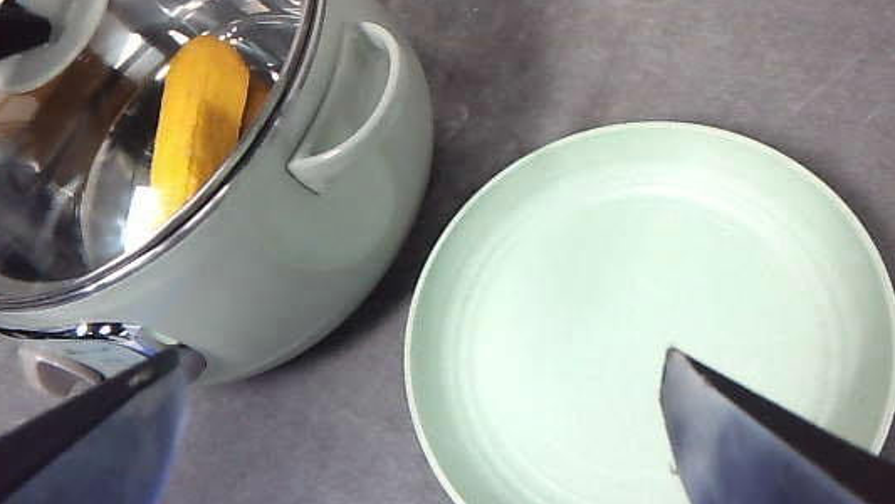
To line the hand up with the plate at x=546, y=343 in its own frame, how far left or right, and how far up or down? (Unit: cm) right 5.7 and down 10.8
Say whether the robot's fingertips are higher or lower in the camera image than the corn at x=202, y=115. lower
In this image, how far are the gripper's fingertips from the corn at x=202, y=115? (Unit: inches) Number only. 11.8
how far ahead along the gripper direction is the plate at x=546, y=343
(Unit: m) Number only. 0.192
